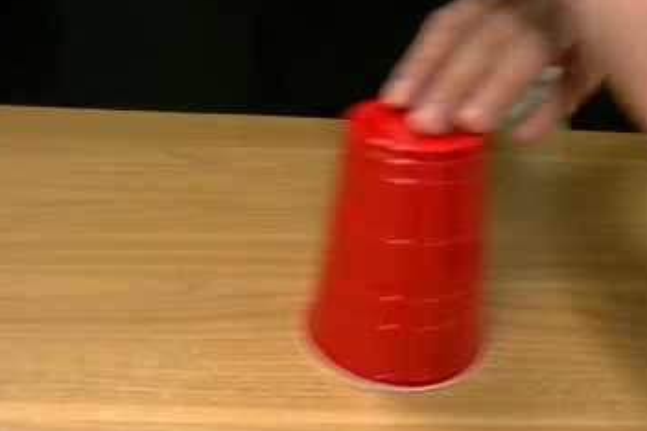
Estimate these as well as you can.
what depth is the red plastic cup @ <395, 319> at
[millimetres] Measured from the camera, the red plastic cup @ <395, 319> is 322 millimetres away.
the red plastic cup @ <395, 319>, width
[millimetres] The breadth of the red plastic cup @ <395, 319> is about 71 millimetres.
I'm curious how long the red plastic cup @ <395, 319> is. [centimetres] The span of the red plastic cup @ <395, 319> along its longest direction is 11.6 centimetres.
